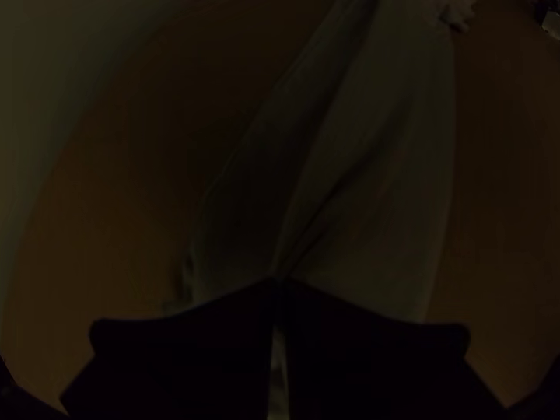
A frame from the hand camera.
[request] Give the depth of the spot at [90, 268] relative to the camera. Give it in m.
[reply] 0.213 meters
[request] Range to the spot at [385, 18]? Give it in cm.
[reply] 21.8 centimeters
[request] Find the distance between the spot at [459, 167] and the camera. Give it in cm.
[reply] 17.5 centimeters
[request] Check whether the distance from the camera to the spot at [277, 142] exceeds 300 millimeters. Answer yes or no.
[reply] No
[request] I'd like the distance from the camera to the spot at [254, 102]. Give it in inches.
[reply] 9.3 inches
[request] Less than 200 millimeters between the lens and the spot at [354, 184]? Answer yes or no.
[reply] Yes
